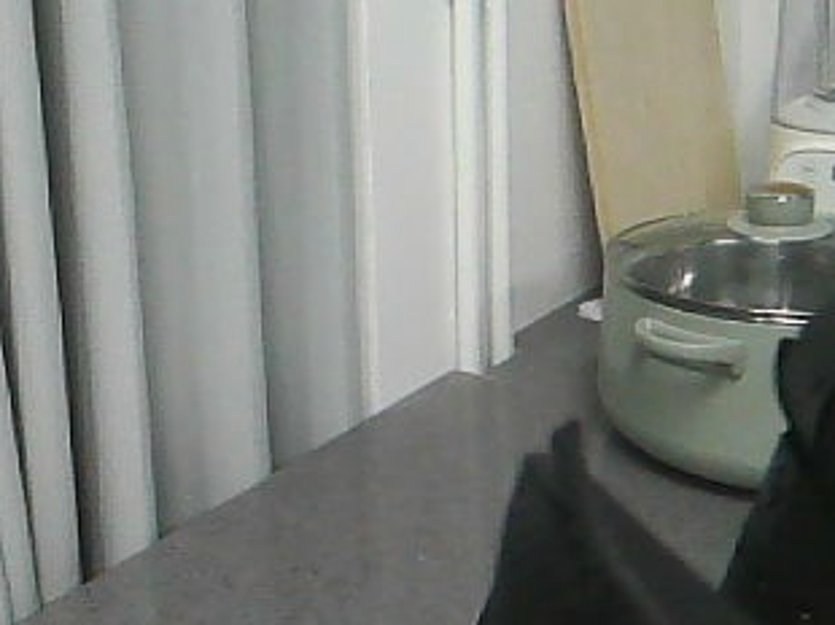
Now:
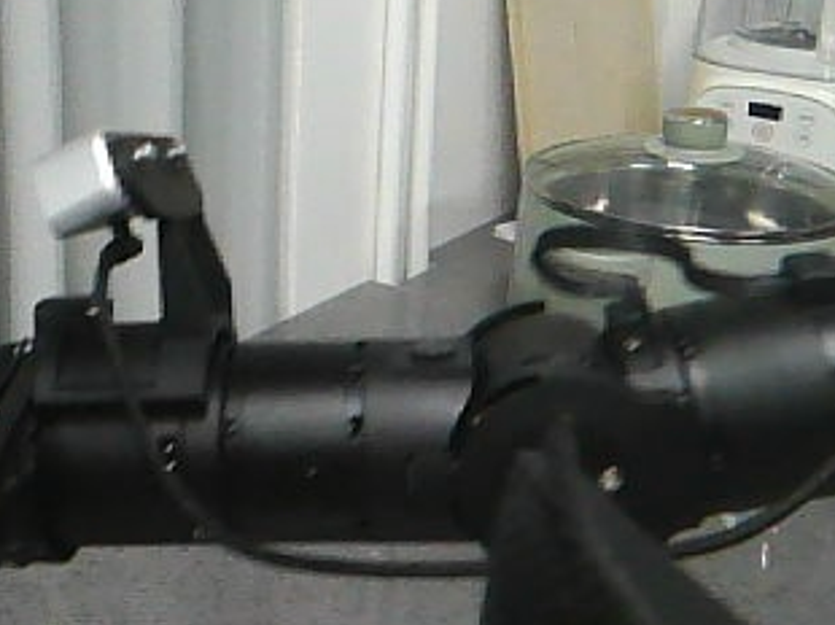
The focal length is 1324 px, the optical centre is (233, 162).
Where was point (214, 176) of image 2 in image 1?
[291, 275]
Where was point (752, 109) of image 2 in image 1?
out of view
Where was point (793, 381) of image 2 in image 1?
moved
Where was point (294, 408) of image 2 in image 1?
moved
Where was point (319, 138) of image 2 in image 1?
[393, 231]
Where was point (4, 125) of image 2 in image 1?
[80, 245]
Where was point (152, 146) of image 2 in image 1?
moved
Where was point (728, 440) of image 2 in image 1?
moved
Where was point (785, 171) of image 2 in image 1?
out of view
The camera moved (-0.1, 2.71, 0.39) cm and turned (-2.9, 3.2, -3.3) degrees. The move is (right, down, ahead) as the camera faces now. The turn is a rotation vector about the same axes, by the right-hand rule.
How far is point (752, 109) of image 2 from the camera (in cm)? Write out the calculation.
Match in image 1: out of view, so can't triangulate
Estimated depth ≈ 126.1 cm
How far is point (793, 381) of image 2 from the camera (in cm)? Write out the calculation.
Match in image 1: it moved, so can't triangulate
Estimated depth ≈ 33.1 cm
